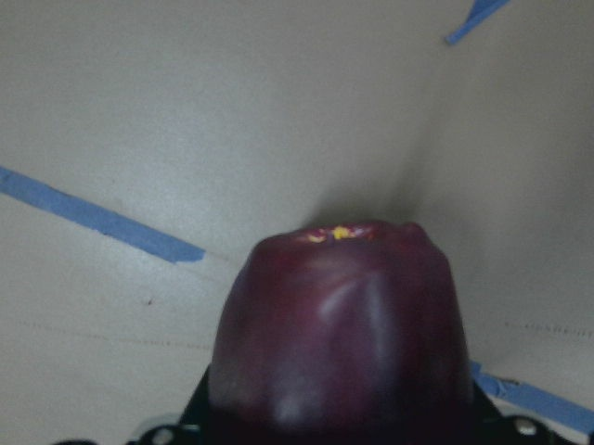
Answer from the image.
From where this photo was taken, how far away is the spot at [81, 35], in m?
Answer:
Roughly 0.145 meters from the viewpoint.
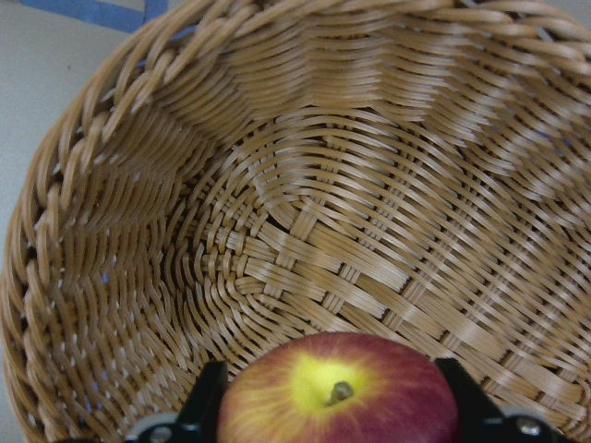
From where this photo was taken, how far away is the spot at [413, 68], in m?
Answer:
Roughly 0.160 meters from the viewpoint.
